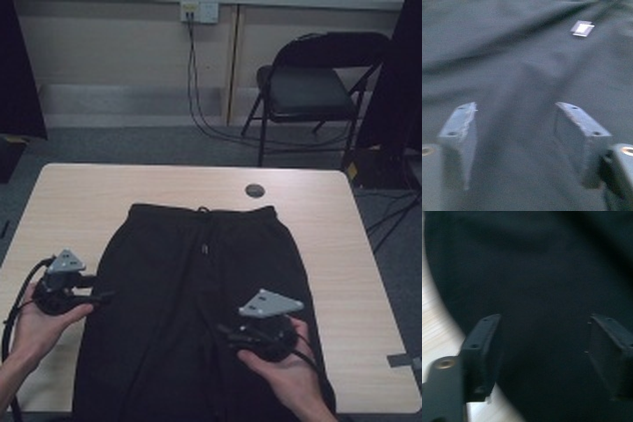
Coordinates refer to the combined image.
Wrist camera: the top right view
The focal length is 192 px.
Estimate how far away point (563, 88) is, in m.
0.219
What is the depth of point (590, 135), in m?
0.071
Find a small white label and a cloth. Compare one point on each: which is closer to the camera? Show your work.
Small white label: at (581, 27), depth ≈ 27.6 cm
Cloth: at (424, 57), depth ≈ 24.1 cm
Comparison: 24.1 < 27.6
Closer: cloth
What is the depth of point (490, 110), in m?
0.201
